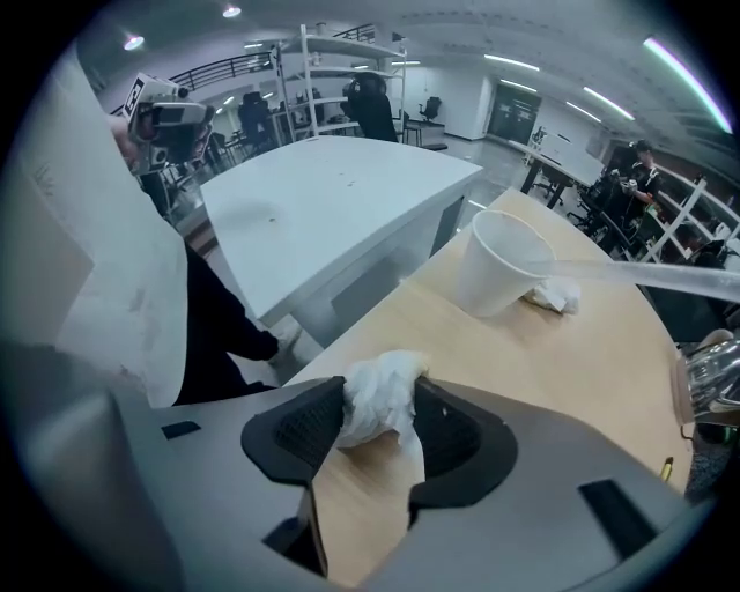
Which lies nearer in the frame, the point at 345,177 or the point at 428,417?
the point at 428,417

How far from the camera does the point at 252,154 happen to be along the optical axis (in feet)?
7.451

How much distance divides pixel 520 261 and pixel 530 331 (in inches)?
2.64

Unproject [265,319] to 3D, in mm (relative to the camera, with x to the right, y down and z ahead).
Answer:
(-110, 25, 153)

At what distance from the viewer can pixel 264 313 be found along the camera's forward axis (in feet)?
0.491

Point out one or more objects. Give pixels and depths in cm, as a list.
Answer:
- crumpled white tissue [383,404]: 9.6 cm

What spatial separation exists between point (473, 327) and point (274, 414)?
5.96 inches

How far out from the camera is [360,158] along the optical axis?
0.380 metres

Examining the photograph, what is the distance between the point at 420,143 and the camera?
133.02 inches

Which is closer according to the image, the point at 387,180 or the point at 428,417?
the point at 428,417

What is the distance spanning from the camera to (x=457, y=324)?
14.2cm

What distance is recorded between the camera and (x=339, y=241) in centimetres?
19.8

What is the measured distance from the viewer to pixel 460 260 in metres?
0.184

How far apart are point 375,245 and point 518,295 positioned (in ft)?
0.544

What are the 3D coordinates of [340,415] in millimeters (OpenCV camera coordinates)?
(-23, 76, 95)

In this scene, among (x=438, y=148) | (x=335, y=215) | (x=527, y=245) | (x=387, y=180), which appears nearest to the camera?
(x=527, y=245)

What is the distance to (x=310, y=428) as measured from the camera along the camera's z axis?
6.9 cm

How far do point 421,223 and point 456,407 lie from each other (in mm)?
286
